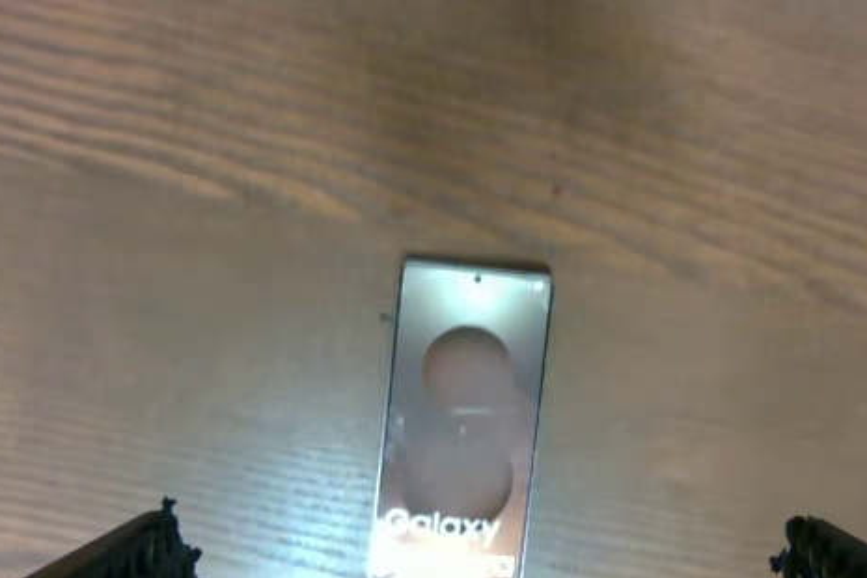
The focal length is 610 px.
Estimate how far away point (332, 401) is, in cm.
30.2
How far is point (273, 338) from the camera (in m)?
0.296
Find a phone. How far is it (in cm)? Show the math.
Position in the image: (472, 308)
Opposite edges: (386, 420), (535, 436)
Span in pixels = sqrt((535 - 386)**2 + (436 - 420)**2) = 150 px
Actual span ~ 7.5 cm
Depth = focal length * actual span / span in pixels = 610 * 7.5 / 150 = 30.5 cm
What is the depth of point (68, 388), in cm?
28.5
